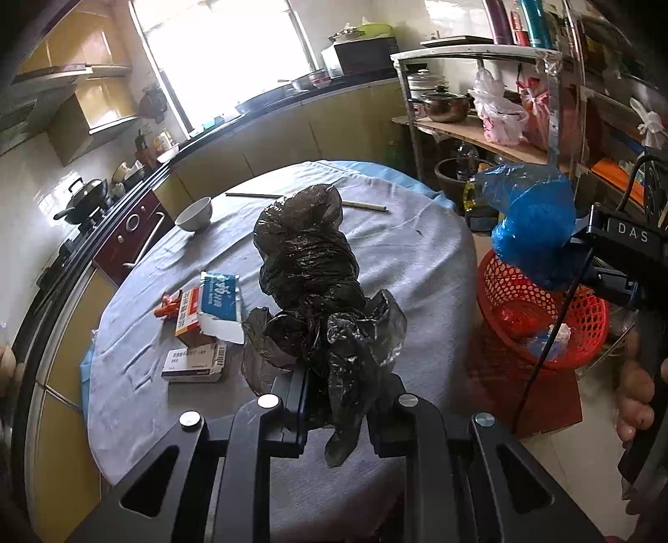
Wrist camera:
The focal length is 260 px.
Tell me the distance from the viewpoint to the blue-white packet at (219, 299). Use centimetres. 29
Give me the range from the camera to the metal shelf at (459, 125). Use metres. 0.69
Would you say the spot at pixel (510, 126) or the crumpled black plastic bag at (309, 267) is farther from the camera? spot at pixel (510, 126)
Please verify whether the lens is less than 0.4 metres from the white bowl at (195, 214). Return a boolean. False
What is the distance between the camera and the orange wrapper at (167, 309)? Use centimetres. 38
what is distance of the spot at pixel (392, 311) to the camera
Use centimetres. 10
